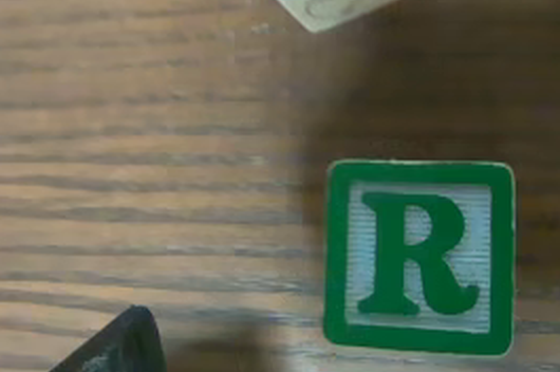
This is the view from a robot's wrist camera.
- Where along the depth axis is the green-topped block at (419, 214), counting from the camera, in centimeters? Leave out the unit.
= 10.9
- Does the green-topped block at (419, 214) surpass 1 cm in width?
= Yes
